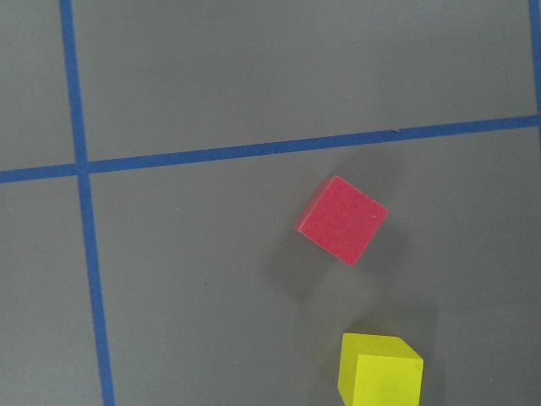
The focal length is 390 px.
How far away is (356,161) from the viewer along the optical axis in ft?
1.115

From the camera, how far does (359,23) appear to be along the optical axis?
1.109 feet

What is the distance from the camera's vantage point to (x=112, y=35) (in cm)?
32.9

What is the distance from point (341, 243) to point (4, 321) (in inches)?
11.39

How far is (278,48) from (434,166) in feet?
0.556

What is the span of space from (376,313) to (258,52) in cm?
24.8

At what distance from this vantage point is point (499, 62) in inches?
13.53

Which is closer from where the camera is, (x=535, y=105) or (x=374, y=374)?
(x=374, y=374)

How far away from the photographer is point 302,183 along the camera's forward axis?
0.338m

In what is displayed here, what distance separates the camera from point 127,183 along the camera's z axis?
33.2 cm

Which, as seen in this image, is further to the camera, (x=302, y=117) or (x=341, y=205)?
(x=302, y=117)

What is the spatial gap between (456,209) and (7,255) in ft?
1.270

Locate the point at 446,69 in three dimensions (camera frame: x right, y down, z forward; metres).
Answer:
(0.154, -0.118, 0.342)

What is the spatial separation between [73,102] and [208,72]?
115mm

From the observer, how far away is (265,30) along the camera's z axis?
334 millimetres

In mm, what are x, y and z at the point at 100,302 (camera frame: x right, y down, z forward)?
(-145, 83, 334)

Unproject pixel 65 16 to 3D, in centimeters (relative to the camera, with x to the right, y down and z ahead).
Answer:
(-17.2, -15.8, 32.7)

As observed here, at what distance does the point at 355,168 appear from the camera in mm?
340

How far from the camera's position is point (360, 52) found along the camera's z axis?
1.110 ft

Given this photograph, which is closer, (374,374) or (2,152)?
(374,374)

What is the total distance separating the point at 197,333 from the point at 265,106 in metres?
0.203
